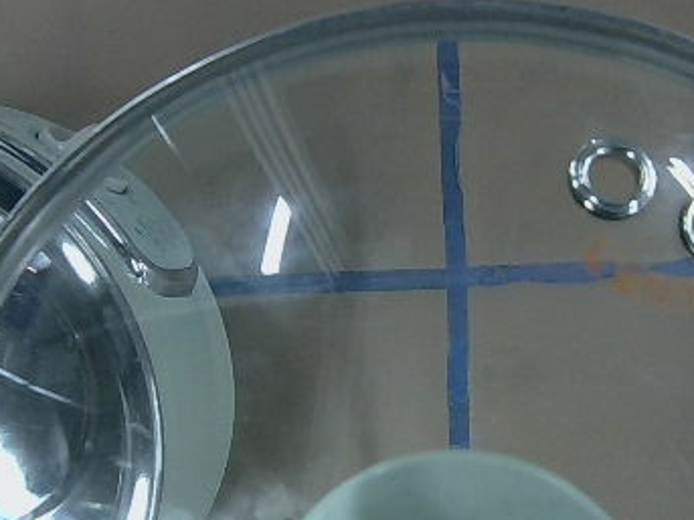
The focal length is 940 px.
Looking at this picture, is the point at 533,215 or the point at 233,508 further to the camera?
the point at 533,215

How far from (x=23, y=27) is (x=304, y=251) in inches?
6.83

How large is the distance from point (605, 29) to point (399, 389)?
287 mm

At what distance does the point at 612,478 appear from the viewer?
17.80 inches

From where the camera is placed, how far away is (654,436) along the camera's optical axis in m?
0.45

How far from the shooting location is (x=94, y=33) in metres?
0.46

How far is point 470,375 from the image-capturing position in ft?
1.49

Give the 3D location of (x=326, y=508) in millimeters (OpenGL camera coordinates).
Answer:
(-4, -44, -163)

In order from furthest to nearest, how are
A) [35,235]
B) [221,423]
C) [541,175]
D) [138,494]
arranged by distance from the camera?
[541,175] → [221,423] → [138,494] → [35,235]

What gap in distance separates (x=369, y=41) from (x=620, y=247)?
27.3cm

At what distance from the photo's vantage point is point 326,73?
209 mm

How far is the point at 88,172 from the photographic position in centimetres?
20.8

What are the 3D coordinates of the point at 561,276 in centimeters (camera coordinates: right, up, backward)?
(10.4, -0.8, -44.9)

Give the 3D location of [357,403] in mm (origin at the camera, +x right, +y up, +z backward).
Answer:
(5, -71, -458)

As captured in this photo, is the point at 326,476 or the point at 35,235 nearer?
the point at 35,235

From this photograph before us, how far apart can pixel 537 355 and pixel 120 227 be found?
8.61 inches

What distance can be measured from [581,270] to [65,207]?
0.30 meters

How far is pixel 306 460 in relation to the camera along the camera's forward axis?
452 mm

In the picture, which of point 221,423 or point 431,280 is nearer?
point 221,423

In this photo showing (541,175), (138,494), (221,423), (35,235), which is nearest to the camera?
(35,235)

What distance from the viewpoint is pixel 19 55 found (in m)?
0.47

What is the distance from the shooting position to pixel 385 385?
457 millimetres

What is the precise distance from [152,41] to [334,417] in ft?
0.66
